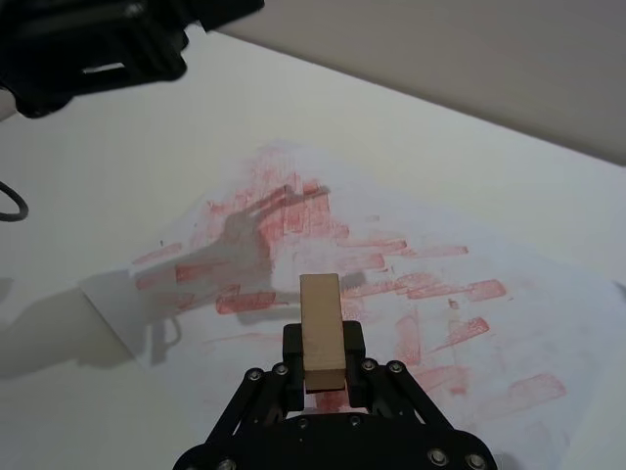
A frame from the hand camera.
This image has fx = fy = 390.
Find a white desk. Give the pixel, then the depth in centimeters. Answer: [391, 117], 31.8 cm
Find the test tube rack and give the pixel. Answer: not in this picture
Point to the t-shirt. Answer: not visible
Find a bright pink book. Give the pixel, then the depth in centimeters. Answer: not visible
